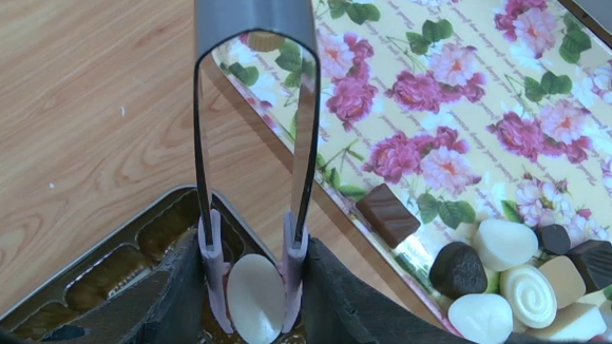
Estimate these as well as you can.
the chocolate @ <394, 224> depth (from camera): 269 millimeters
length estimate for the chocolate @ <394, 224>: 34 millimeters
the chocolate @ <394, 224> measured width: 22 millimeters
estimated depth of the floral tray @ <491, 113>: 299 millimeters
